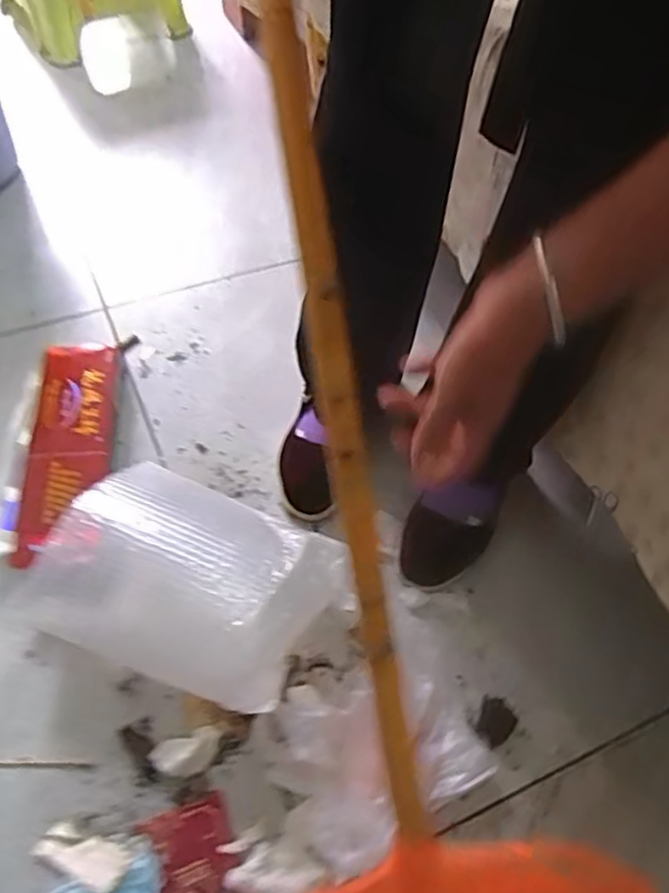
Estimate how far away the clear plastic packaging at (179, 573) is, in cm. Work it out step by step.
Edges: (55, 527), (308, 634)
Real size ≈ 29.3 cm
Size in pixels = √((308 − 55)² + (634 − 527)²) = 275 px
Focal length ≈ 680 px
Distance from the camera = focal length × real size ÷ size in pixels = 680 × 29.3 ÷ 275 = 72.5 cm
